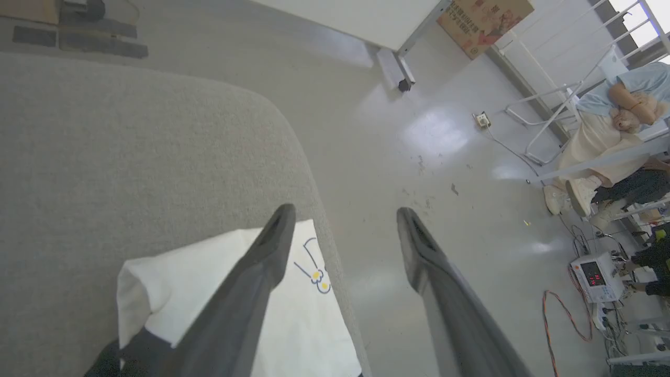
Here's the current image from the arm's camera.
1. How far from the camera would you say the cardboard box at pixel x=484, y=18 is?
approximately 193.7 cm
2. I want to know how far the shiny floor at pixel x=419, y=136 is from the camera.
approximately 122.4 cm
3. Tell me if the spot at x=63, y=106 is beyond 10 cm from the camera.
yes
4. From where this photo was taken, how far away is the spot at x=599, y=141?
approximately 145.3 cm
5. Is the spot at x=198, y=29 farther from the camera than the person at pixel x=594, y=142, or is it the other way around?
the person at pixel x=594, y=142
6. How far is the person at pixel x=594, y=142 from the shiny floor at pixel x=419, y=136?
approximately 117.6 cm
